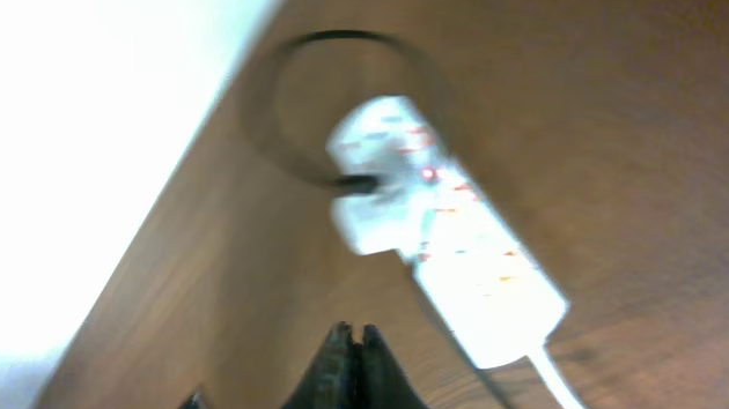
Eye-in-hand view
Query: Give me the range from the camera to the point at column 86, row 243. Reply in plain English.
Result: 525 mm from the camera.
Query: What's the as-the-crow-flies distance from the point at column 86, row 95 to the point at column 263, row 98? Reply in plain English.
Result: The distance is about 172 mm.
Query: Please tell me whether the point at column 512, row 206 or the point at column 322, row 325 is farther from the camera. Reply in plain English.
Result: The point at column 322, row 325 is farther.
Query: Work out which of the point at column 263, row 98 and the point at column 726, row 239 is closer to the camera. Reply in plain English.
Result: The point at column 726, row 239 is nearer the lens.
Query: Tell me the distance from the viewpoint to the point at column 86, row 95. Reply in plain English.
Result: 366 mm, roughly.
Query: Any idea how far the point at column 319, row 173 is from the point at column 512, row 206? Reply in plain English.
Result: 176 mm or so.
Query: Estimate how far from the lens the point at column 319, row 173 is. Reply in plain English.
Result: 356 mm.
